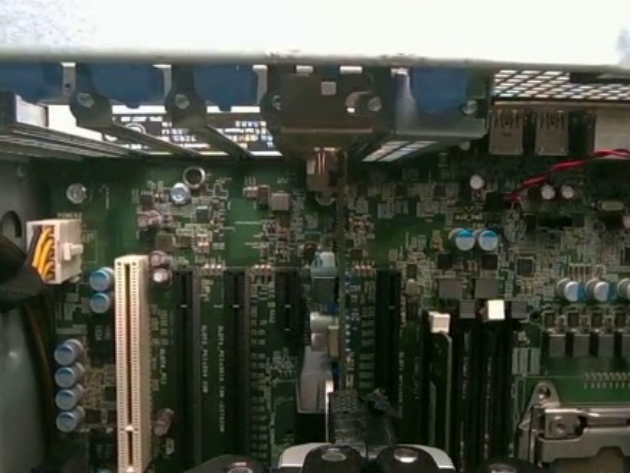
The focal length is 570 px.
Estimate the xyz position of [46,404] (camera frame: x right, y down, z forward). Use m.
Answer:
(-0.109, 0.068, 0.233)

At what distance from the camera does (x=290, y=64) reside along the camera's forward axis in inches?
3.27

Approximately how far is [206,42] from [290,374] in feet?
0.58

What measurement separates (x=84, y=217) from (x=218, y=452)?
0.364 ft

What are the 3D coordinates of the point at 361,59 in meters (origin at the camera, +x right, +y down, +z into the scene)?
(0.007, -0.025, 0.081)

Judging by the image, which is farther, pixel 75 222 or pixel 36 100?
pixel 75 222

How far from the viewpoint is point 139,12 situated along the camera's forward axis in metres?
0.08

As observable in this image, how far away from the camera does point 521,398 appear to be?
236 millimetres

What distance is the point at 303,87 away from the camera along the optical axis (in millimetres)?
118

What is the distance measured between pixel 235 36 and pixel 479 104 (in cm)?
6.3

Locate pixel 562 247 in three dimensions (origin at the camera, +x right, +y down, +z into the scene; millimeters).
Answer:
(103, 4, 232)

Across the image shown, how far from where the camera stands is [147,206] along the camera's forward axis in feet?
0.76

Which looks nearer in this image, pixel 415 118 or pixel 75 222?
pixel 415 118

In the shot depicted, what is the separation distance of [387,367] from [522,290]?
0.212 feet

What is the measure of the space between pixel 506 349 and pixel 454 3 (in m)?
0.18

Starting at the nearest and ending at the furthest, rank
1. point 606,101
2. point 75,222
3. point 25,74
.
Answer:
1. point 25,74
2. point 606,101
3. point 75,222

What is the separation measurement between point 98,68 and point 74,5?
28 millimetres

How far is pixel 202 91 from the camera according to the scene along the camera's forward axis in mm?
112

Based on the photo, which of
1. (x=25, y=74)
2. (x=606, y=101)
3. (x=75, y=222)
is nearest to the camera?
(x=25, y=74)

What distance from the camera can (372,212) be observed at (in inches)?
9.12

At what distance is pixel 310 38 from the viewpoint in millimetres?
80

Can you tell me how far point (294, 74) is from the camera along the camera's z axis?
0.12 m
